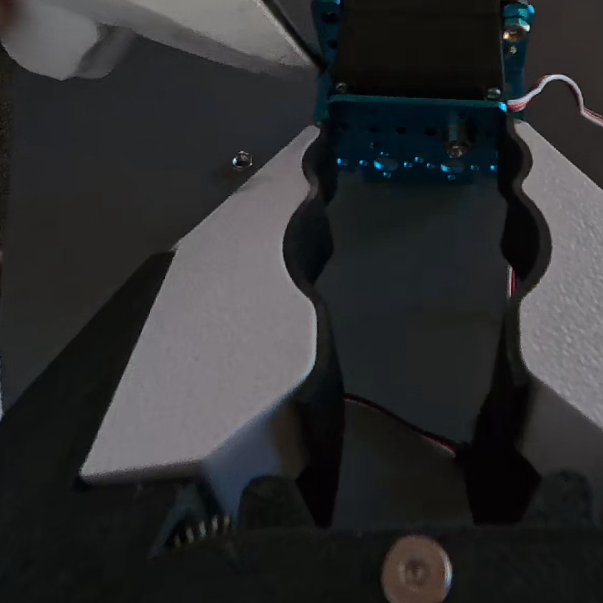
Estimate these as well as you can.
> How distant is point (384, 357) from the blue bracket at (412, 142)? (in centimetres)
Approximately 6.3 centimeters
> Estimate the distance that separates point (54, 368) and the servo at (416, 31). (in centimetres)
Approximately 9.9 centimeters
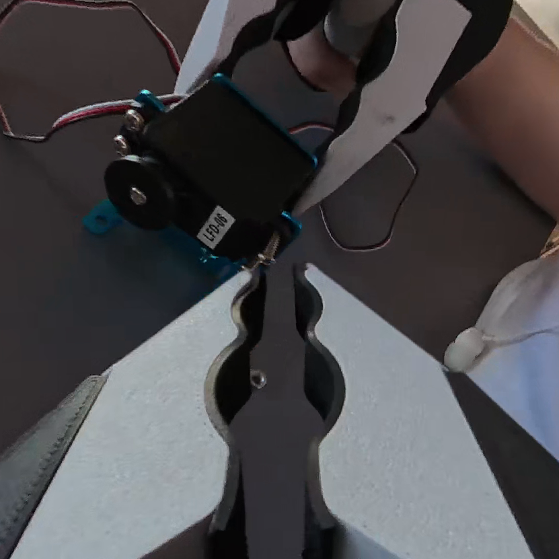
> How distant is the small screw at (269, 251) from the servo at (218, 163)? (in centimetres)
Approximately 2.8 centimeters
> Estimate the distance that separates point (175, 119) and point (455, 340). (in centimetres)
Approximately 16.3 centimeters
